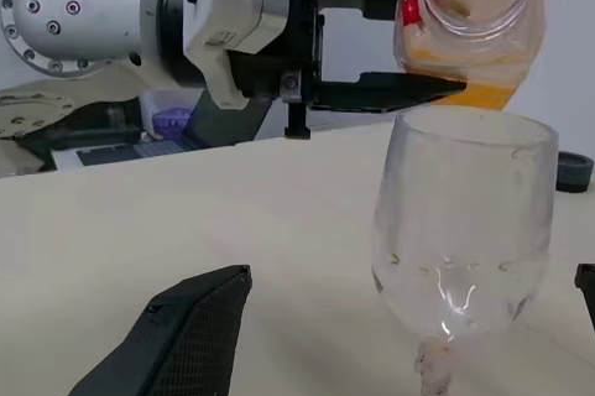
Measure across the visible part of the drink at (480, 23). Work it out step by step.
True span ≈ 6.2 cm
Edge pixels: (396, 23), (544, 23)
Apparent span = 544 − 396 = 148 px
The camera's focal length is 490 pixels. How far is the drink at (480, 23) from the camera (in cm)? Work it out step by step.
Depth = focal length × true span ÷ apparent span = 490 × 6.2 ÷ 148 = 20.5 cm
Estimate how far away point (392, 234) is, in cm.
18.6
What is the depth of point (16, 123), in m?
0.25
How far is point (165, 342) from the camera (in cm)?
6.7
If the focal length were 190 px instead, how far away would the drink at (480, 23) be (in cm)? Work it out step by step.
Depth = focal length × true span ÷ apparent span = 190 × 6.2 ÷ 148 = 8.0 cm
